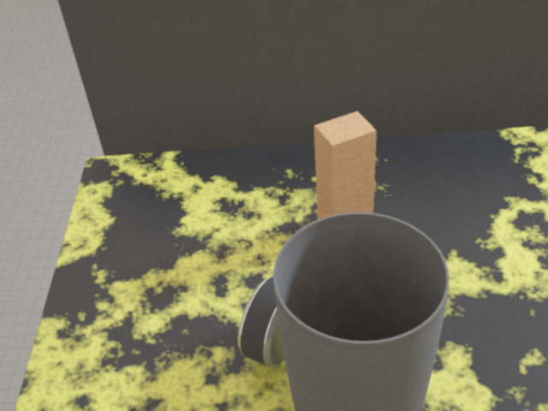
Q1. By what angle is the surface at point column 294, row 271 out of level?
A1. 89°

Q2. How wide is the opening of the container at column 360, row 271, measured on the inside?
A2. 5.3in

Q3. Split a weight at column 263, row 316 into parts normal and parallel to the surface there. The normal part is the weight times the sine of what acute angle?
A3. 58°

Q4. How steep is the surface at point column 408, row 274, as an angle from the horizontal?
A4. 88°

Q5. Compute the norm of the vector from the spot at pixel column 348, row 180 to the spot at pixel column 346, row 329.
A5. 6.4in

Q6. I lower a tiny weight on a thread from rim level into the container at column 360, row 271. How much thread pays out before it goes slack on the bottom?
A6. 6.8in

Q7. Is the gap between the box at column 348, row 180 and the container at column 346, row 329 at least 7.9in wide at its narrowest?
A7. no

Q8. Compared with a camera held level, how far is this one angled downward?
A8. 42°

